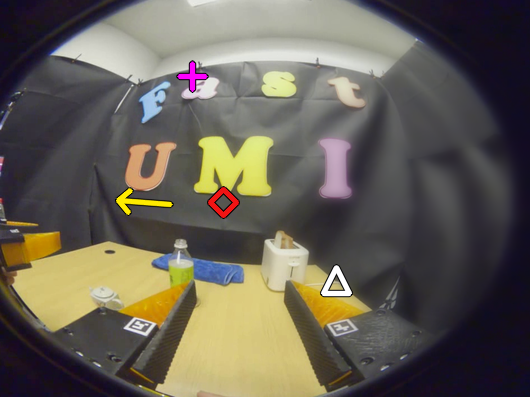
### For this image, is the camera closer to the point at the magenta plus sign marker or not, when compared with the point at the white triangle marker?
no

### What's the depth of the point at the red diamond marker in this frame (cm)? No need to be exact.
approximately 78 centimeters

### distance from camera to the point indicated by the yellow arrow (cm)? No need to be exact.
approximately 82 centimeters

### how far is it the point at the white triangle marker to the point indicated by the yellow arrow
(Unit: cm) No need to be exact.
approximately 129 centimeters

